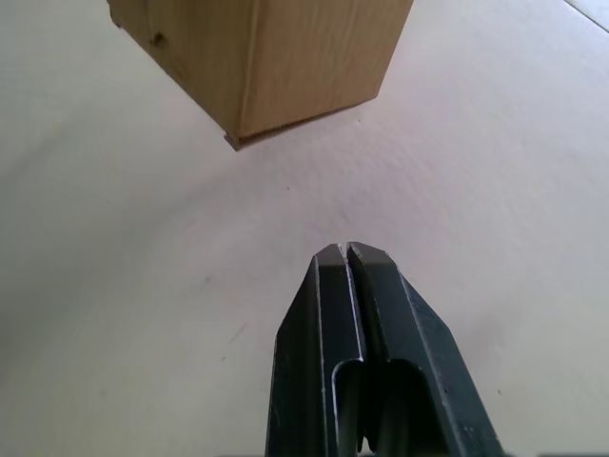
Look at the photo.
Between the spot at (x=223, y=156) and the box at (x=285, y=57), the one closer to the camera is the box at (x=285, y=57).
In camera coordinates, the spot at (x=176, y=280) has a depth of 0.140 m.
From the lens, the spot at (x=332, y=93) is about 0.157 m away.
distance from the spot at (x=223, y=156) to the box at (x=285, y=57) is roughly 0.052 m
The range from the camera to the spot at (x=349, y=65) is 0.149 m.
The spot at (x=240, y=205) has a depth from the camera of 0.151 m.
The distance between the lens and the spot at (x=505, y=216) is 0.152 m.
